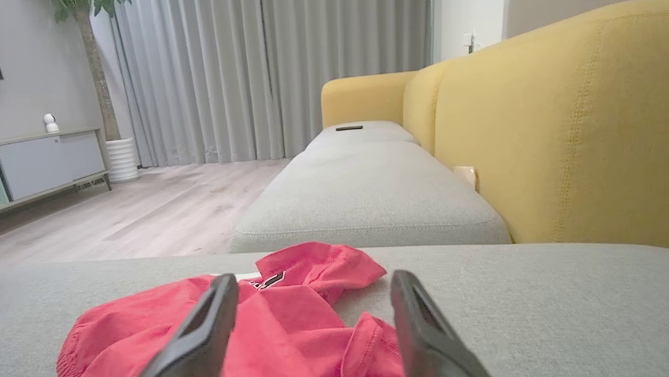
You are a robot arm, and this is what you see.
> how much deeper in the frame is the spot at (223,7) than the spot at (423,98)
I need it in m. Round it. Digits only.
1.8
> Compare the depth of the spot at (42,21) and the spot at (544,358); which is closer to the camera?
spot at (544,358)
> Would you say the spot at (653,244) lies more than 0.9 meters from where the camera is? Answer yes or no.
no
> What is the distance between the camera and the spot at (350,15) in m? Round it. Digits only.
3.8
